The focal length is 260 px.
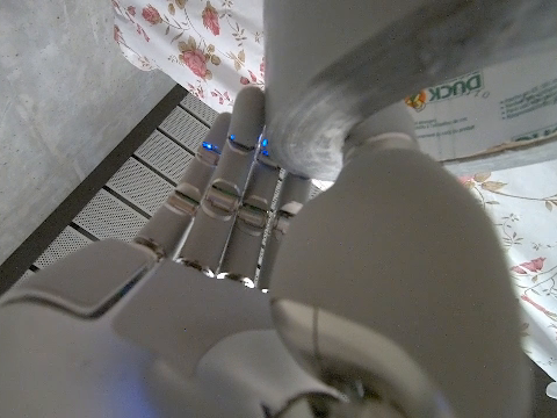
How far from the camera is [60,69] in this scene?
0.57 metres

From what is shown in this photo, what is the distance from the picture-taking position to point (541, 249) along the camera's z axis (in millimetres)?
486

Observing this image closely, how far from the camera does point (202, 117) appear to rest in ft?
3.96

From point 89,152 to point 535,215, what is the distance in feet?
3.73

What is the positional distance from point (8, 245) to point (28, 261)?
2.96 inches

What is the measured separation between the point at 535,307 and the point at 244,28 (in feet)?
2.36

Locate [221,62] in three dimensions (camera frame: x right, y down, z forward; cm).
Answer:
(-11.0, -25.4, 47.7)

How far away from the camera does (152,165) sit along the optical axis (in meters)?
1.03

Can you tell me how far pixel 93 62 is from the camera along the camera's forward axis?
2.153 feet

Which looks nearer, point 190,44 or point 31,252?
point 190,44

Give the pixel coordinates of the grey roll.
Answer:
[395,70]

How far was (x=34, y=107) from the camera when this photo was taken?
0.55 metres

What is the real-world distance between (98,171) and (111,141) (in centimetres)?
12.2

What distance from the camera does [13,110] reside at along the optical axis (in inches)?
20.08

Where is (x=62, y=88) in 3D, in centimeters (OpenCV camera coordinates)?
(-57.2, -29.5, 60.5)

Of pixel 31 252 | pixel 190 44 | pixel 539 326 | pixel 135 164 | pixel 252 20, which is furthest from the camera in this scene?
pixel 135 164

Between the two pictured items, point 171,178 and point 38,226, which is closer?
point 38,226

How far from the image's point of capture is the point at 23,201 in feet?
2.17
